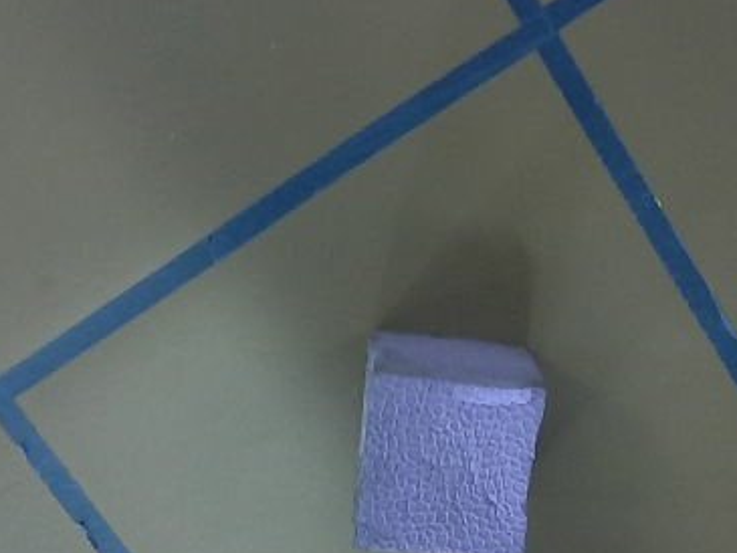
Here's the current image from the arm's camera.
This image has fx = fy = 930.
Could you estimate how far point (103, 378) is from the camera?
[A] 7.3 inches [B] 14.1 inches
[B]
please estimate depth for point (184, 168)
[A] 13.6 inches [B] 8.0 inches [C] 4.7 inches
[A]
Compared with point (465, 418), is point (116, 364) farther from the camera?
[A] No [B] Yes
[B]
Estimate the distance between the camera and point (618, 233).
[A] 7.9 inches [B] 22.5 inches [C] 13.4 inches
[C]
Let me know the depth of point (134, 190).
[A] 7.0 inches [B] 13.7 inches
[B]
Find the depth of point (221, 360).
[A] 13.9 inches [B] 7.4 inches [C] 2.1 inches [D] 4.0 inches
[A]
How far would I have to move to get from point (103, 378) to point (116, 364) in a straight line?
0.3 inches.
